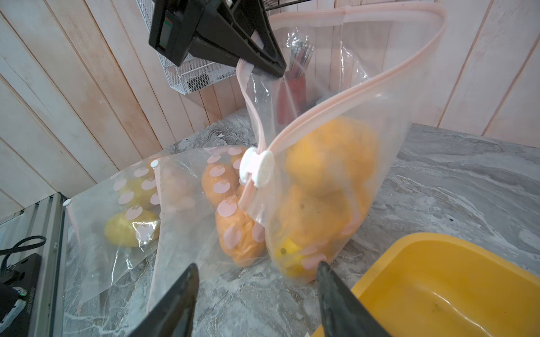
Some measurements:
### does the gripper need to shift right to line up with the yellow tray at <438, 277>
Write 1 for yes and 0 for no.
1

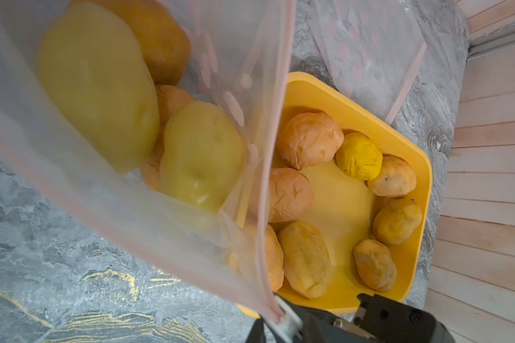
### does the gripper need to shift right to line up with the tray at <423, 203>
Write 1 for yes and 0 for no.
1

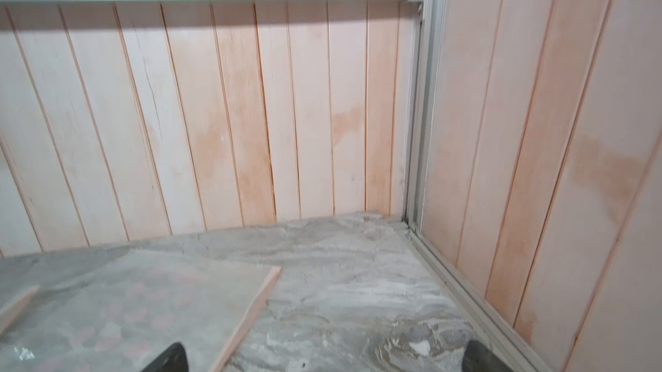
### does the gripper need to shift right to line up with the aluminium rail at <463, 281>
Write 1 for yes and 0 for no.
1

